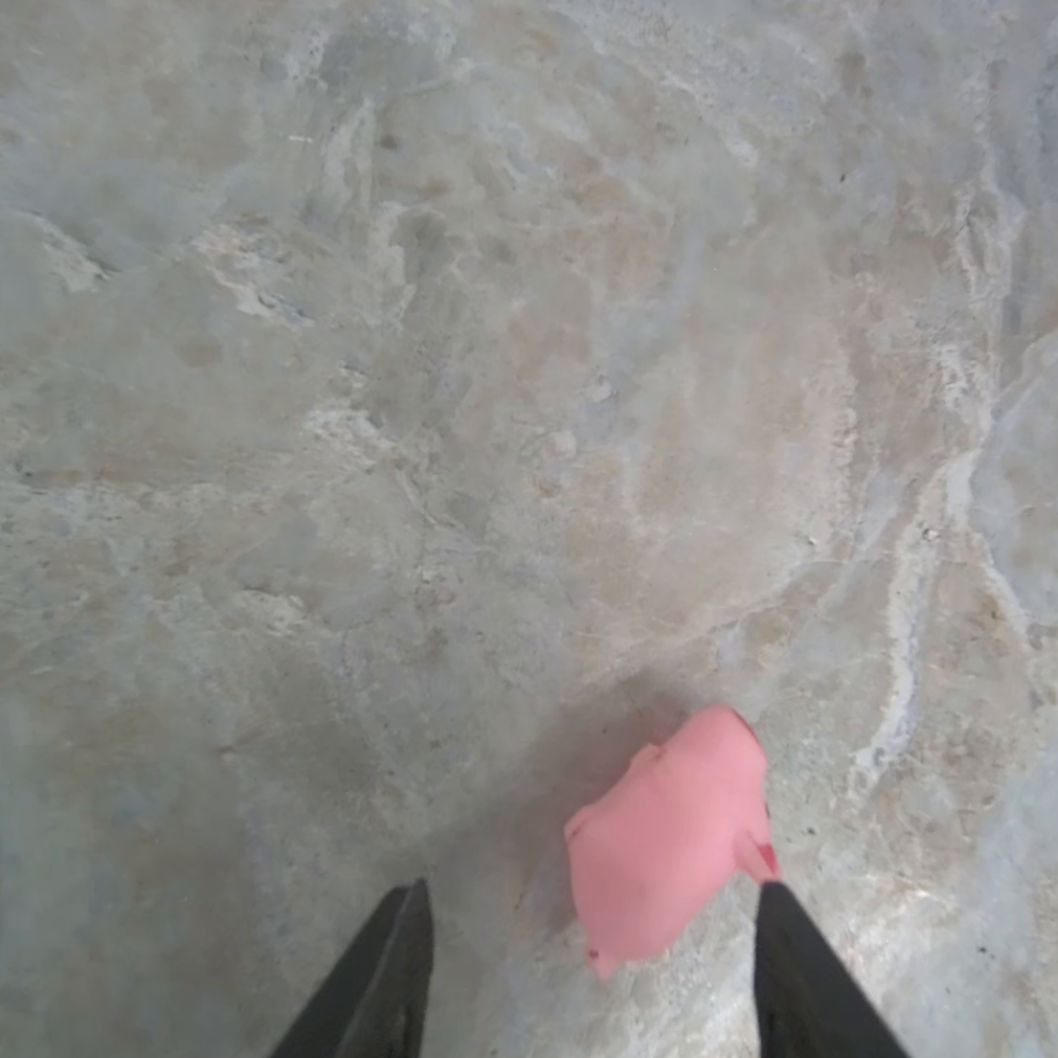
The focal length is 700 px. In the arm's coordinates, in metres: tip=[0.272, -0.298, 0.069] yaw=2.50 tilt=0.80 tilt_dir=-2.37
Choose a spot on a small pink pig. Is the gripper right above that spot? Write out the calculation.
Small pink pig: at (666, 843)
Going straight down, the gripper lands at: (546, 857)
Error right in the picture: about 0.020 m
Error up in the picture: about 0.005 m
Picture right, in the arm's axes = (cos(yaw), sin(yaw)) = (cos(2.50), sin(2.50)) = (-0.801, 0.598)
Picture up, in the arm's axes = (-sin(yaw), cos(yaw)) = (-0.598, -0.801)
Move = error right * picture right + error up * picture up = 0.020 * (-0.801, 0.598) + 0.005 * (-0.598, -0.801) = (-0.019, 0.008) m
Target = tip + move = (0.272, -0.298) + (-0.019, 0.008) = (0.253, -0.290) m
Distance to move = sqrt((-0.019)^2 + 0.008^2) = 0.021 m
Lined up (within 0.02 m)? 0.021 >= 0.02, so no
